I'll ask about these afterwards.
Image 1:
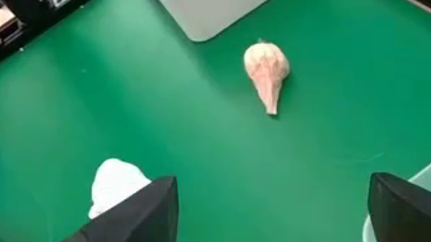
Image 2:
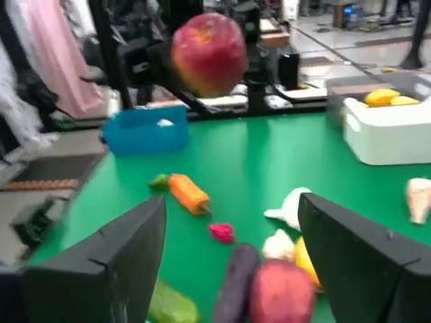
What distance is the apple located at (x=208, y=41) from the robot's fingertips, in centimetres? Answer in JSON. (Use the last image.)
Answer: {"answer_cm": 21.0}
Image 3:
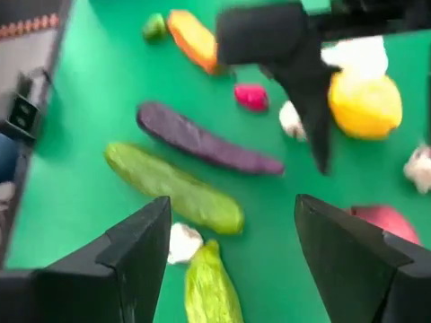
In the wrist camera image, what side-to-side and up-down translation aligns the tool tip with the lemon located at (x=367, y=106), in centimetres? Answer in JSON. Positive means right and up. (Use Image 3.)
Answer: {"right_cm": 13.3, "up_cm": 1.1}
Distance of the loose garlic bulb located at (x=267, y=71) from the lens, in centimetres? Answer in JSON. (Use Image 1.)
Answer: {"answer_cm": 38.9}
